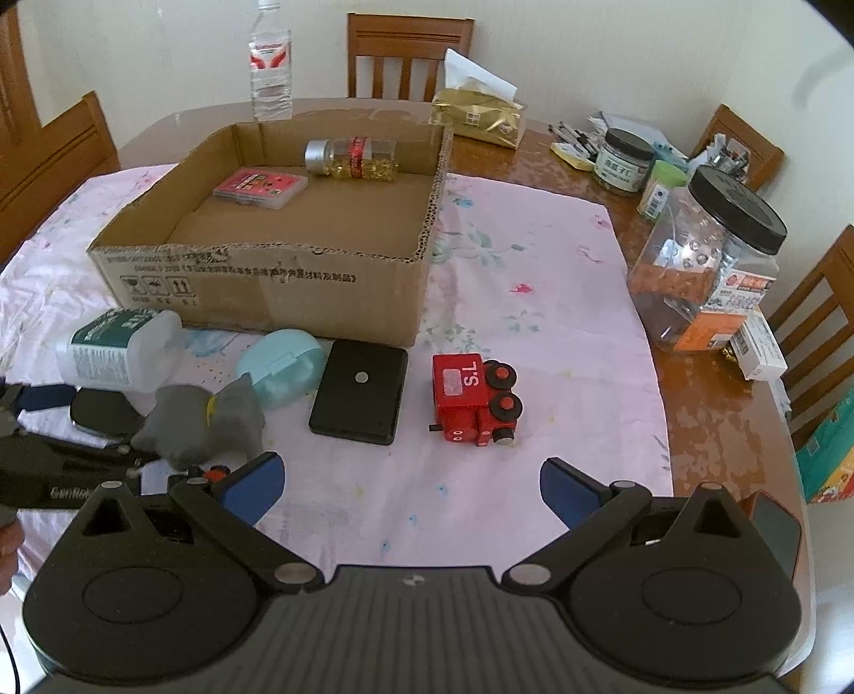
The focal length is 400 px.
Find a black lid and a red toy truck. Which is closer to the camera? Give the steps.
Black lid: at (618, 138), depth ≈ 39.5 cm
Red toy truck: at (479, 408), depth ≈ 21.8 cm
Comparison: 21.8 < 39.5
Closer: red toy truck
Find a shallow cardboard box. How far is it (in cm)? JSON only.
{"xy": [336, 263], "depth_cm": 20.8}
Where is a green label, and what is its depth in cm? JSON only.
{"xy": [113, 329], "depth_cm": 20.1}
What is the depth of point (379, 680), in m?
0.035
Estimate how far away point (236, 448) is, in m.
0.196
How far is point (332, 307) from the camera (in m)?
0.236
